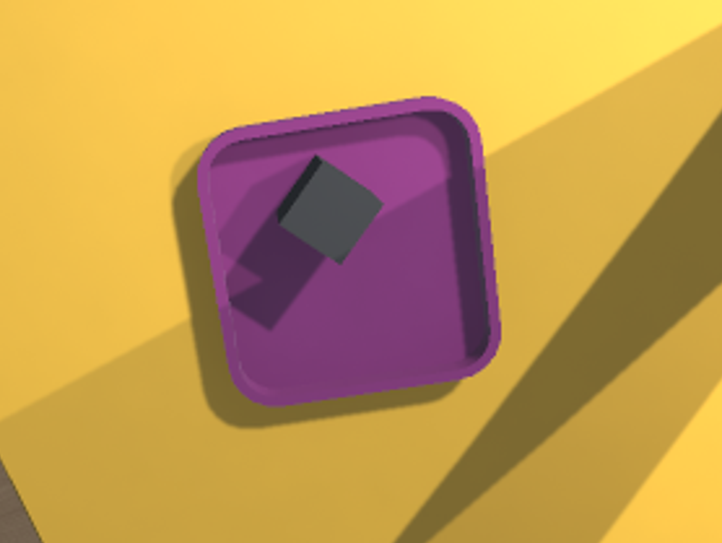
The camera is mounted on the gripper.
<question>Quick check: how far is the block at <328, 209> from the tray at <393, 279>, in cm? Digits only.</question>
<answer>5.9</answer>
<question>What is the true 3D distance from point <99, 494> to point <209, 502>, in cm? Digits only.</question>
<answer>5.2</answer>
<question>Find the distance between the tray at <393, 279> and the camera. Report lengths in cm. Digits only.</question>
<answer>40.8</answer>
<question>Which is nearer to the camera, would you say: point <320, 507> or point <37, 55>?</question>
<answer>point <37, 55></answer>
